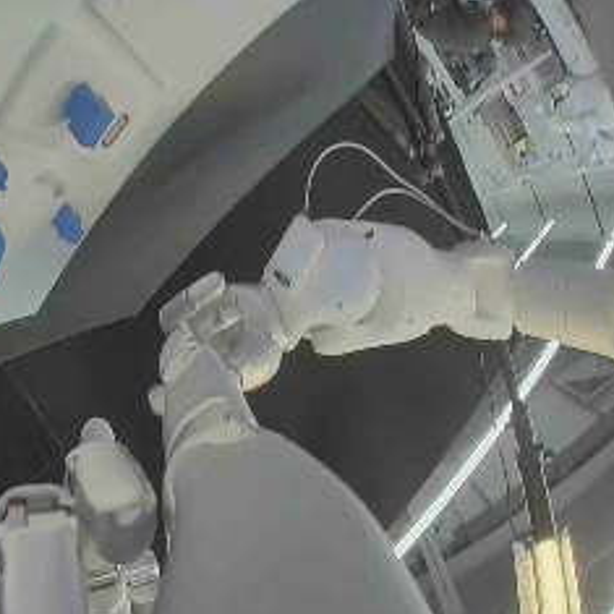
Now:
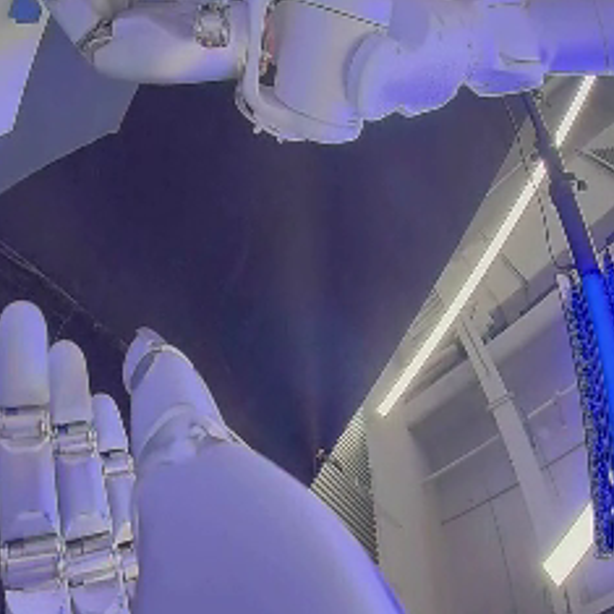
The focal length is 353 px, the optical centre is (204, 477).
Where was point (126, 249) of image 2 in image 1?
[120, 417]
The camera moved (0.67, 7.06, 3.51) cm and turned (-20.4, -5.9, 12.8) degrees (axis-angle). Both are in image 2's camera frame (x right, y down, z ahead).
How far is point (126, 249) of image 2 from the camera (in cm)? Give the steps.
Same point in image 1: (120, 417)
Lens distortion: too large to triangulate
Depth by eye ≈ 89.9 cm
